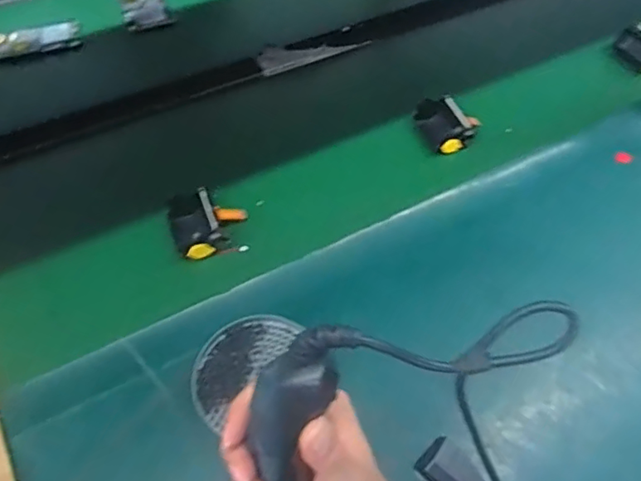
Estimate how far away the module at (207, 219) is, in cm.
60.1
